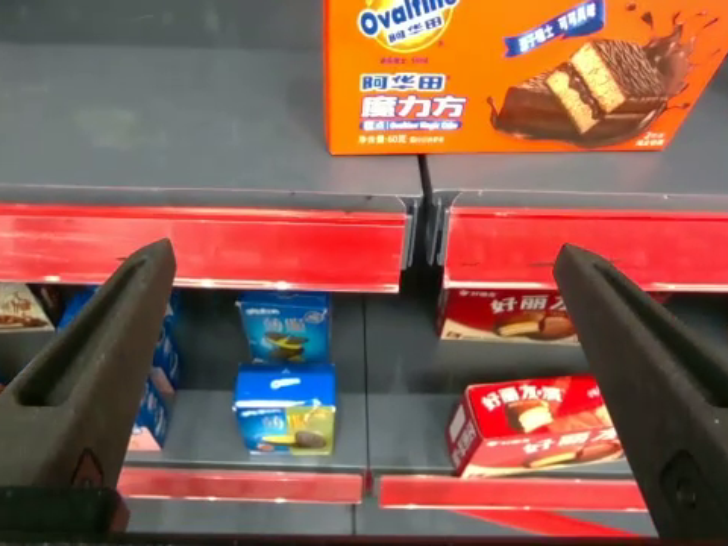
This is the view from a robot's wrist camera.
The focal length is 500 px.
Q1. Please report the distance between the lens and the spot at (489, 328). (in cm) No need to be exact.
A1. approximately 65 cm

Q2. If I drew a straight line from the spot at (173, 448) to the spot at (537, 305), how long would it be, in cm? No need to be exact.
A2. approximately 46 cm

Q3. Work out how far the spot at (689, 473) is from the spot at (628, 179). (in cm) No need to be exact.
A3. approximately 20 cm

Q4. distance from camera to the spot at (52, 213), in cm? No need to be exact.
A4. approximately 22 cm

Q5. how far is the spot at (52, 213) from the spot at (489, 328) in real life
(in cm) No need to be exact.
A5. approximately 54 cm

